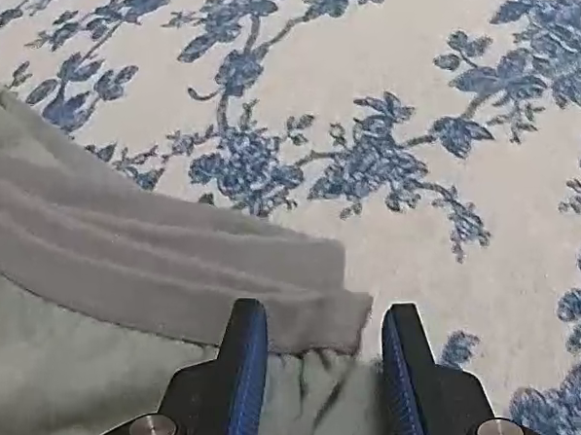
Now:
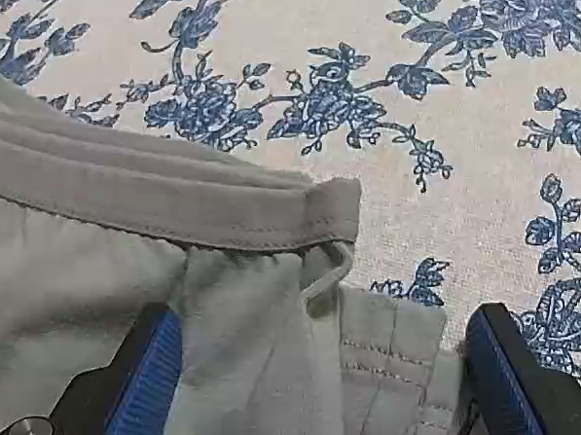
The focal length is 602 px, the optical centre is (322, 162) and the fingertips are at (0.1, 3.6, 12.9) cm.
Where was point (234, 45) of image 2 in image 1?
[279, 94]
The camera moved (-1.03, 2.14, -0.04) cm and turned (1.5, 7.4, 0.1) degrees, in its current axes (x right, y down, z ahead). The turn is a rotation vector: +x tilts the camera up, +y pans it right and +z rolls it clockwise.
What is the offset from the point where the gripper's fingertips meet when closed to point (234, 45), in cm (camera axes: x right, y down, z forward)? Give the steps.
Match in image 1: (279, 94)
Lens distortion: small
Corrected for the turn = (279, 94) rotated by (-1.5, -7.4, -0.1) degrees = (200, 109)
Shift in y = 109 − 45 = 64 px
Pixels from centre = 109 − 162 = -53 px
Depth = (focal length × move down − pixels from centre × move ahead) / shift = (602 × 2.14 − (-53) × (-0.04)) / 64 = (1288.28 − 2.12) / 64 = 1286.16 / 64 = 20.1 cm
Right of the camera = (x − centre x) × depth / focal length = (234 − 322) × 20.1 / 602 = -2.9 cm
Down from the camera = (y − centre y) × depth / focal length = (45 − 162) × 20.1 / 602 = -3.9 cm
From the fingertips = (right, down, depth) − fingertips = (-2.9, -3.9, 20.1) − (0.1, 3.6, 12.9) = (-3.0, -7.5, 7.2) cm
Between the fingers? no
